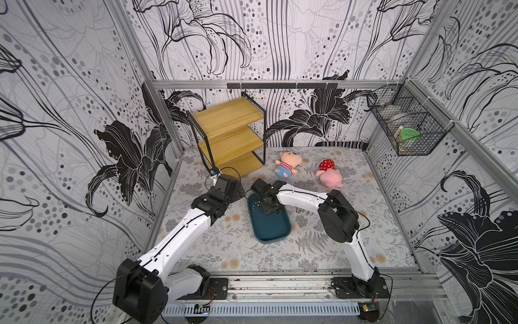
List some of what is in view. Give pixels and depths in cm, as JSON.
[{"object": "pink pig plush red dress", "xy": [332, 177], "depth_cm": 100.2}, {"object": "green round lid", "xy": [407, 132], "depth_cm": 81.3}, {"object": "wooden three-tier shelf", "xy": [231, 135], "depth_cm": 106.5}, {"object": "aluminium front rail", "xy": [242, 287], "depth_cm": 76.5}, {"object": "white slotted cable duct", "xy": [170, 308], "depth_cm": 72.0}]
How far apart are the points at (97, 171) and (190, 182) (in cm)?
45.4
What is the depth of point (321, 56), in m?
0.86
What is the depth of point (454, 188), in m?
0.71
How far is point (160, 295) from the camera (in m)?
0.42
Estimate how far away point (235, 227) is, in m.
0.92
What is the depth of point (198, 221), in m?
0.51
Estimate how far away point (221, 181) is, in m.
0.61
